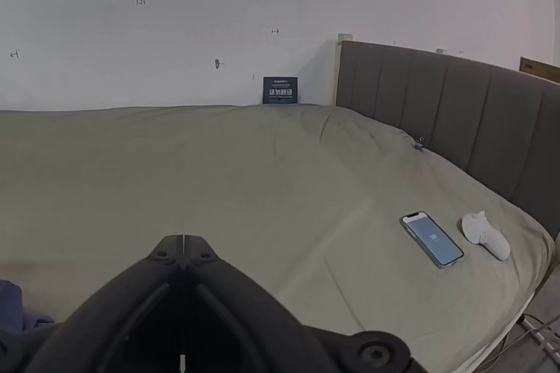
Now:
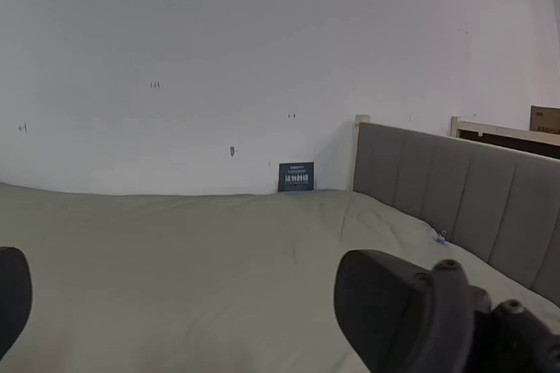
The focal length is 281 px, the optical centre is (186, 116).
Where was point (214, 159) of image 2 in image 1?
[199, 71]
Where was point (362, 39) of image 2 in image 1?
out of view
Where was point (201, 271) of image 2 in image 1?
[185, 160]
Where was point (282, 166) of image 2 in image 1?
[266, 80]
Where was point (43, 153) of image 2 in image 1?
[35, 77]
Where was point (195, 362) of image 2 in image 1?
[177, 231]
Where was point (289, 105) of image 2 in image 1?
[272, 20]
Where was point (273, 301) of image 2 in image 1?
[252, 183]
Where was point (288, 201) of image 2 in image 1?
[270, 110]
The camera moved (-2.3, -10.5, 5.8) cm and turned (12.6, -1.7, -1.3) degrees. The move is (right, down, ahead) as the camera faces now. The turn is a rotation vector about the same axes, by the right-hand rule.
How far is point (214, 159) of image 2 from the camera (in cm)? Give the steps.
Same point in image 1: (199, 71)
Lens distortion: small
Without the rotation = (199, 71) rotated by (-12.6, 1.7, 1.3) degrees = (208, 134)
Parallax in y = 134 - 159 = -25 px
Pixels from centre = 134 - 116 = 18 px
Depth = (focal length * move down - pixels from centre * move ahead) / parallax = (281 * (-10.5) - 18 * 5.8) / (-25) = (-2950.5 - 104.4) / (-25) = -3054.9 / (-25) = 122.2 cm
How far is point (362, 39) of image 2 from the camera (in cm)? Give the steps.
Same point in image 1: out of view, so can't triangulate
Depth by eye ≈ 118.5 cm
